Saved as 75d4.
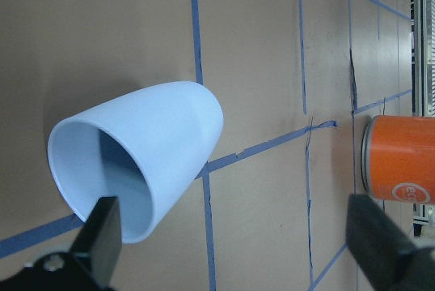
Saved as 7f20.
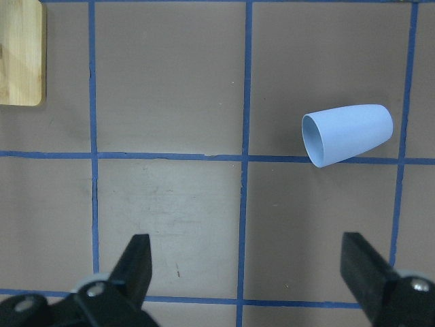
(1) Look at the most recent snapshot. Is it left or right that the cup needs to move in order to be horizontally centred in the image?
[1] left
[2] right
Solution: 1
